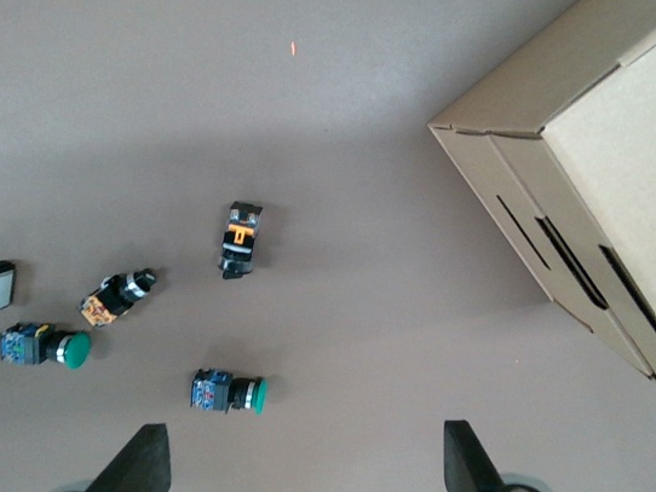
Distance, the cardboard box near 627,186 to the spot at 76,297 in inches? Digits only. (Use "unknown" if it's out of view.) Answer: 19.8
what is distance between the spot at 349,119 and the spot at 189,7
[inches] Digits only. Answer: 6.9
